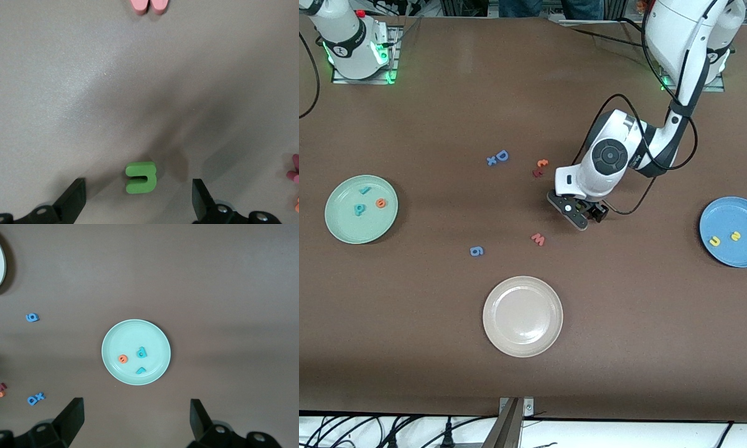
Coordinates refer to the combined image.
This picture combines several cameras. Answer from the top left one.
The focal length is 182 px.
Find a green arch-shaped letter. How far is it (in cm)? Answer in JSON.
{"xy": [141, 177], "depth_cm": 14.8}
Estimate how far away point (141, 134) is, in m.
0.14
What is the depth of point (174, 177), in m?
0.15
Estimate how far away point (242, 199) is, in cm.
16.3
